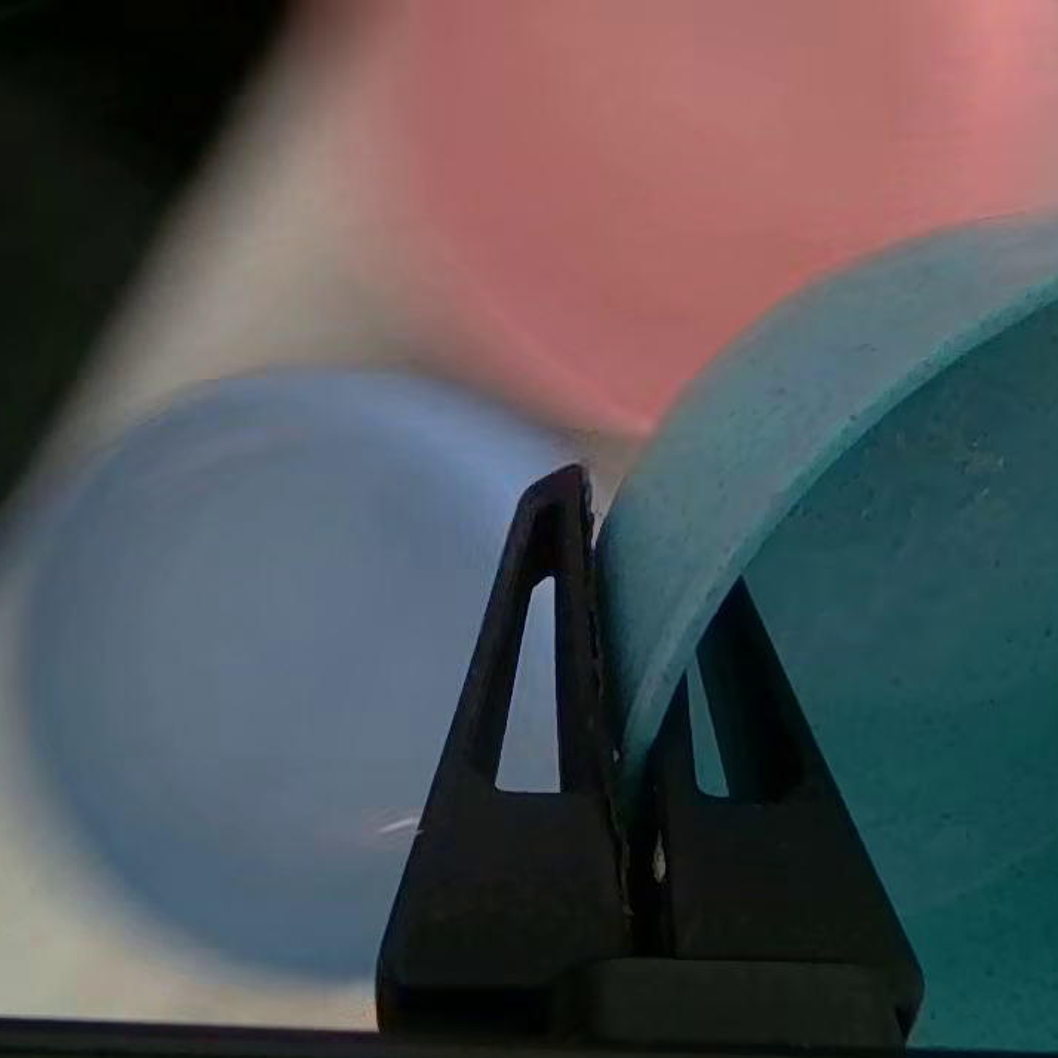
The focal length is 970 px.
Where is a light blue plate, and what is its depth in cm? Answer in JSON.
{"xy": [263, 568], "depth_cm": 30.5}
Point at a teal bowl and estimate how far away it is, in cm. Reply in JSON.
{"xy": [1054, 464], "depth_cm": 15.3}
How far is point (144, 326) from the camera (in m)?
0.300
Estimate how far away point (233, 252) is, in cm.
30.0
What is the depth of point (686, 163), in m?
0.317
